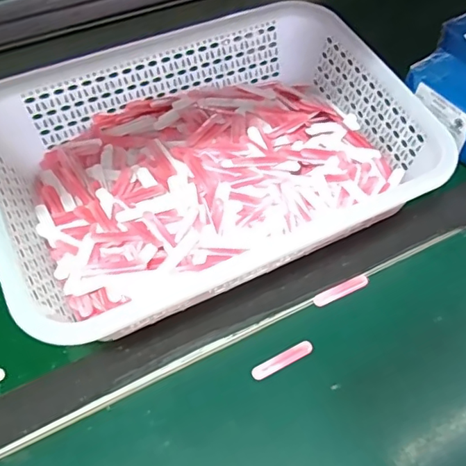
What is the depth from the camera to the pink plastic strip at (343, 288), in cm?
43.4
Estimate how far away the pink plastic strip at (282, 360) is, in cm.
39.9
